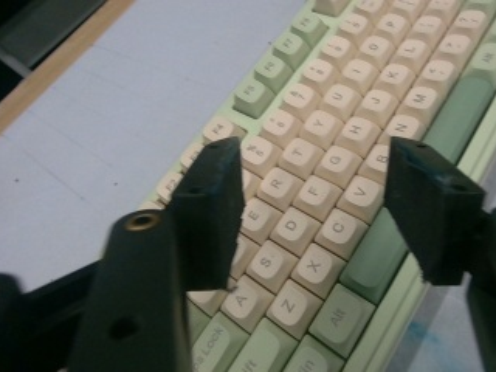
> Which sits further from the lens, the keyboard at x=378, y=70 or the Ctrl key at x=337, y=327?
the keyboard
